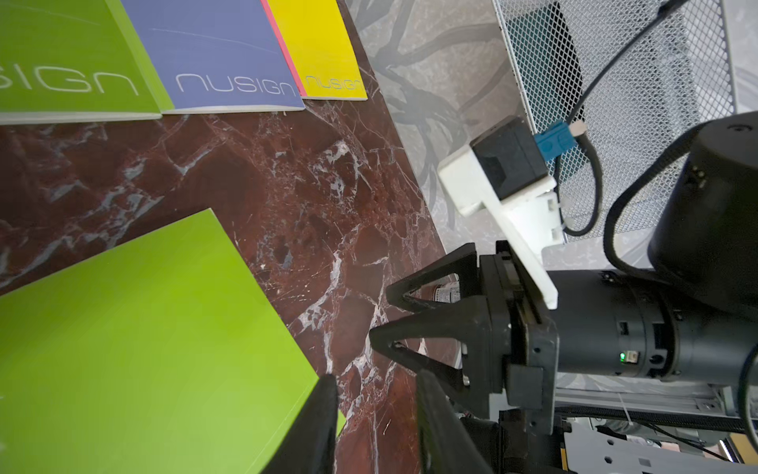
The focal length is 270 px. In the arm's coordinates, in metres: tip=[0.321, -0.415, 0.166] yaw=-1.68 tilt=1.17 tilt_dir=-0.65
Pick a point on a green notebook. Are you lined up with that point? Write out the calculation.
Green notebook: pixel (69, 71)
Spot straight below the gripper: (209, 379)
Gap right in the image ≈ -0.119 m
Gap up in the image ≈ 0.153 m
Image right, in the arm's axes = (cos(yaw), sin(yaw)) = (cos(-1.68), sin(-1.68)) = (-0.109, -0.994)
Image up, in the arm's axes = (-sin(yaw), cos(yaw)) = (0.994, -0.109)
Move = gap right × image right + gap up × image up = -0.119 × (-0.109, -0.994) + 0.153 × (0.994, -0.109) = (0.165, 0.102) m
Goal = tip + move = (0.321, -0.415) + (0.165, 0.102) = (0.486, -0.313) m
Distance to move = √(0.165² + 0.102²) = 0.194 m
Lined up (within 0.02 m)? 0.194 ≥ 0.02, so no
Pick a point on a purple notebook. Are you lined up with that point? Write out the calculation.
Purple notebook: pixel (211, 45)
Spot straight below the gripper: (209, 379)
Gap right in the image ≈ -0.065 m
Gap up in the image ≈ 0.242 m
Image right, in the arm's axes = (cos(yaw), sin(yaw)) = (cos(-1.68), sin(-1.68)) = (-0.109, -0.994)
Image up, in the arm's axes = (-sin(yaw), cos(yaw)) = (0.994, -0.109)
Move = gap right × image right + gap up × image up = -0.065 × (-0.109, -0.994) + 0.242 × (0.994, -0.109) = (0.248, 0.038) m
Goal = tip + move = (0.321, -0.415) + (0.248, 0.038) = (0.569, -0.377) m
Distance to move = √(0.248² + 0.038²) = 0.251 m
Lined up (within 0.02 m)? 0.251 ≥ 0.02, so no
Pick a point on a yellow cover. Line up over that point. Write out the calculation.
Yellow cover: pixel (312, 33)
Spot straight below the gripper: (209, 379)
Gap right in the image ≈ 0.022 m
Gap up in the image ≈ 0.373 m
Image right, in the arm's axes = (cos(yaw), sin(yaw)) = (cos(-1.68), sin(-1.68)) = (-0.109, -0.994)
Image up, in the arm's axes = (-sin(yaw), cos(yaw)) = (0.994, -0.109)
Move = gap right × image right + gap up × image up = 0.022 × (-0.109, -0.994) + 0.373 × (0.994, -0.109) = (0.368, -0.063) m
Goal = tip + move = (0.321, -0.415) + (0.368, -0.063) = (0.689, -0.478) m
Distance to move = √(0.368² + (-0.063)²) = 0.373 m
Already lined up (within 0.02 m)? 0.373 ≥ 0.02, so no
